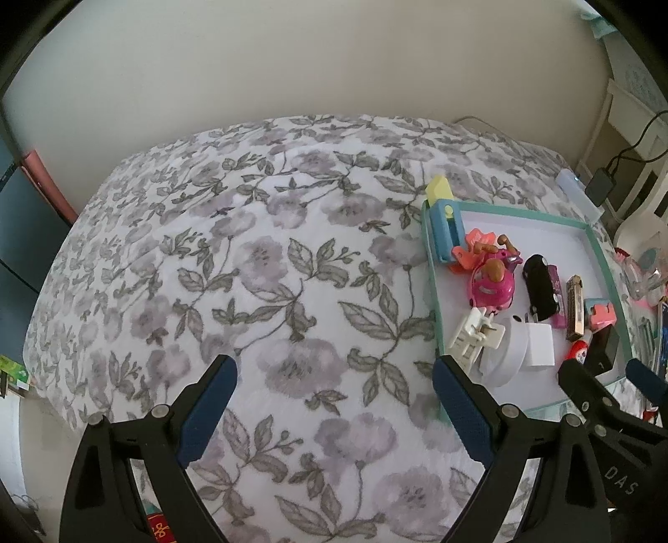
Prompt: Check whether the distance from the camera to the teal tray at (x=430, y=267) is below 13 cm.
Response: No.

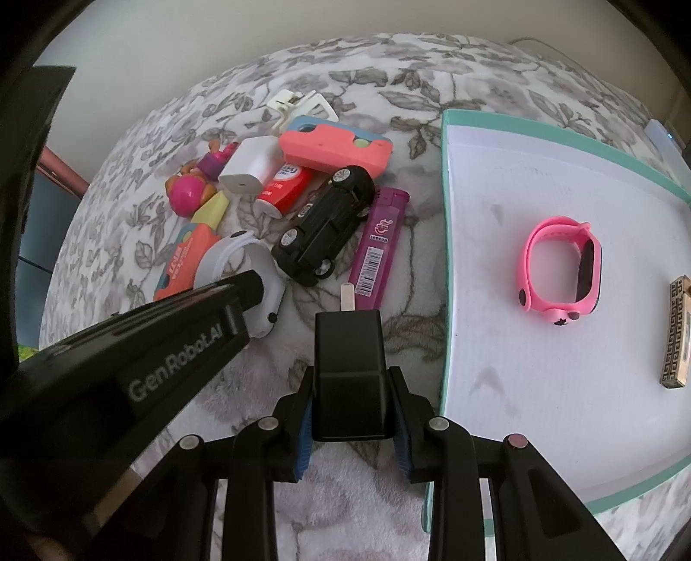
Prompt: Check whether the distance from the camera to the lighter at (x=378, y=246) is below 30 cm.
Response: Yes.

